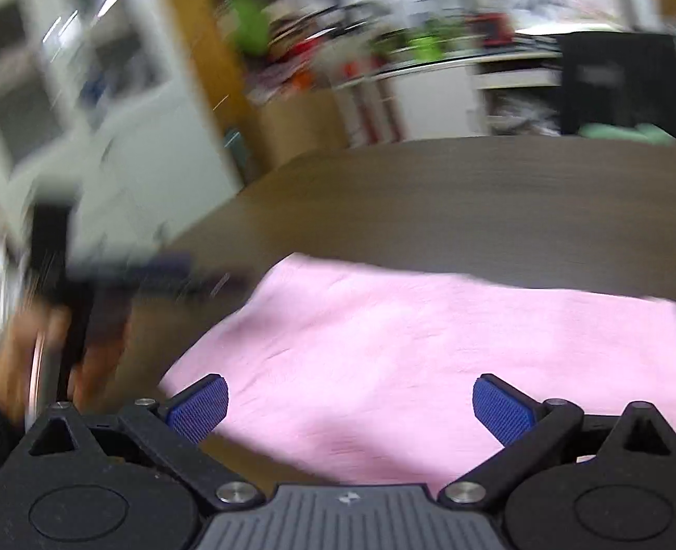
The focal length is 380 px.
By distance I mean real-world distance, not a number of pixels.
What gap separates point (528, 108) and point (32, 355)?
5.391ft

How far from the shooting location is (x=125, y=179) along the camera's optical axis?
3.644 feet

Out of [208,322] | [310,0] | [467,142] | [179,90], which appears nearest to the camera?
[208,322]

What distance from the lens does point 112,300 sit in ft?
0.714

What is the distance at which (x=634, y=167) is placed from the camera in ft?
1.149

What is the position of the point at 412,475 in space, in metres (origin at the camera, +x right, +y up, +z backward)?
(0.036, -0.096, -0.167)

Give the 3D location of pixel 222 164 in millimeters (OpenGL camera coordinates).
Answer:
(-432, 413, -1369)

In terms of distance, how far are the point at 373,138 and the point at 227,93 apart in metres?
0.755

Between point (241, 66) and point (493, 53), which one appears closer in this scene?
point (493, 53)

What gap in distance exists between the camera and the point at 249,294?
14.75 inches

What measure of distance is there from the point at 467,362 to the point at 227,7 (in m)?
2.142

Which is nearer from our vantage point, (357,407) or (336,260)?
(357,407)

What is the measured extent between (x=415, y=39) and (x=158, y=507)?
6.206 ft

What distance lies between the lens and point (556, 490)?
0.049m

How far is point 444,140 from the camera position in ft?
1.967

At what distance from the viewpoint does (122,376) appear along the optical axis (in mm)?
327

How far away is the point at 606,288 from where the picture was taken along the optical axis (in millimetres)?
227
